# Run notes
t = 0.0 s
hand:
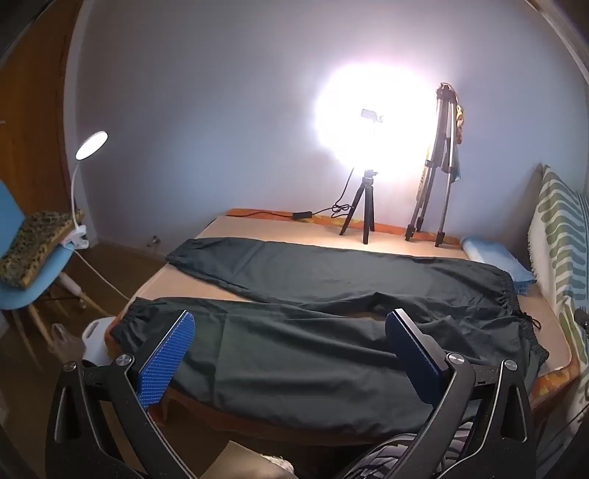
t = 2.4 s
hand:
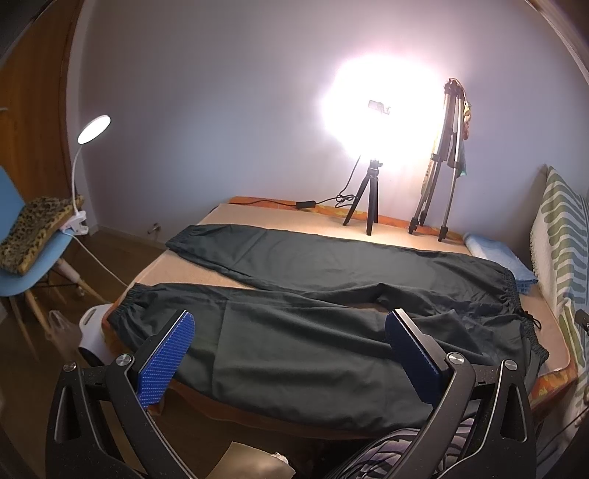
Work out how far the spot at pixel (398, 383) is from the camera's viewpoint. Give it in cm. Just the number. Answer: 23.9
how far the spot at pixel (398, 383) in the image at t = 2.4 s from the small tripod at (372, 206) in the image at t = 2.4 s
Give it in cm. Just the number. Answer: 42.4
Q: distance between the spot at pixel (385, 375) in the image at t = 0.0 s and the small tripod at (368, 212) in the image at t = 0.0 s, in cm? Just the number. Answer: 40.4
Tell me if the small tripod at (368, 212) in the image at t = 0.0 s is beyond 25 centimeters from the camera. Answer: yes
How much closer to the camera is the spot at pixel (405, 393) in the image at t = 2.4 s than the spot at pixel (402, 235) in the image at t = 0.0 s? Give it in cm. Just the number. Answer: 40.9
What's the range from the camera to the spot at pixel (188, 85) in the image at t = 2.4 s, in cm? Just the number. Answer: 58.4
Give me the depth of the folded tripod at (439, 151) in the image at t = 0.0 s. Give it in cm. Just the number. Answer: 47.2
